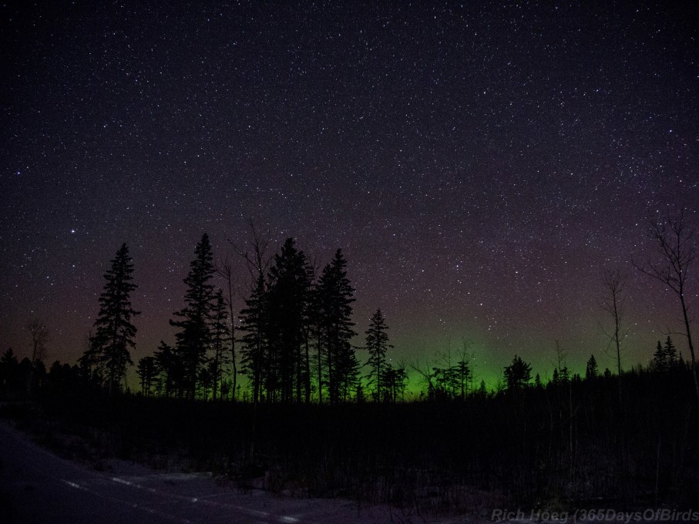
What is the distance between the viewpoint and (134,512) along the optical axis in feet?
21.3

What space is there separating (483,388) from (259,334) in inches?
676

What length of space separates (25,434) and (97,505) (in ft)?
38.2

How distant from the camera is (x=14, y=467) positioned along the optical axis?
8920 mm

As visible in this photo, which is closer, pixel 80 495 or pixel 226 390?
pixel 80 495

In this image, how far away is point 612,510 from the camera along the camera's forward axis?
6552mm

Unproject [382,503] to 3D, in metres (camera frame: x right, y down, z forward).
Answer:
(0.72, 5.31, 7.74)

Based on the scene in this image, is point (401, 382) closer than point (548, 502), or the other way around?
point (548, 502)

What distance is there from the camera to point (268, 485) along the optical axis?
895 centimetres

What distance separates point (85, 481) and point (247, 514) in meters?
4.56

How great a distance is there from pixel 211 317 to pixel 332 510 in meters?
31.8

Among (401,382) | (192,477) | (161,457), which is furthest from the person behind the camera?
(401,382)

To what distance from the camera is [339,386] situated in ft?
132

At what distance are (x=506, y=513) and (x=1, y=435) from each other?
59.0ft

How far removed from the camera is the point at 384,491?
8378mm

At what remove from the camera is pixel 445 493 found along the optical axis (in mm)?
8033

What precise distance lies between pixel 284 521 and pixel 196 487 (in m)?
3.57

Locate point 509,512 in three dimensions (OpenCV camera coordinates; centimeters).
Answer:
(306, 483, 672)

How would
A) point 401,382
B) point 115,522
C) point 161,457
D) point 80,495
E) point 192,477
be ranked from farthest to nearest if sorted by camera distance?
point 401,382, point 161,457, point 192,477, point 80,495, point 115,522

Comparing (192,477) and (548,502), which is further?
(192,477)

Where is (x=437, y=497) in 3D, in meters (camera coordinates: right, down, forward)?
(2.01, 5.44, 8.10)

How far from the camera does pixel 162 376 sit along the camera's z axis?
224 ft

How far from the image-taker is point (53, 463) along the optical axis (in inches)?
393
